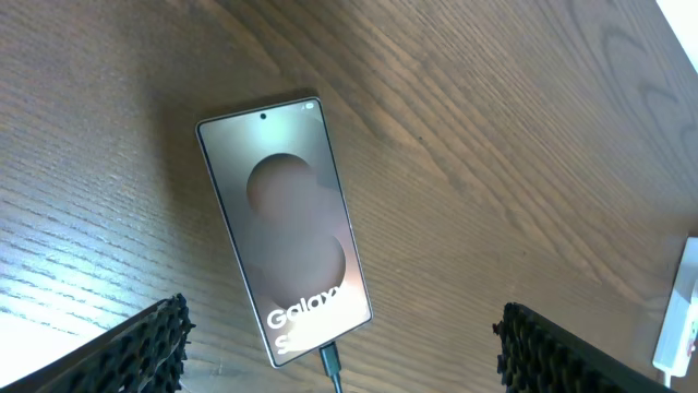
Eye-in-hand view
- Still short of the phone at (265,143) after the jaws advance 55 millimetres straight ahead? (Y/N)
- Y
- Left or right of the claw is the phone?
- Left
- In the eye-in-hand camera, how far vertically is the phone from the gripper's approach line? No need to be exact. Write numbers in words.
- Eight millimetres up
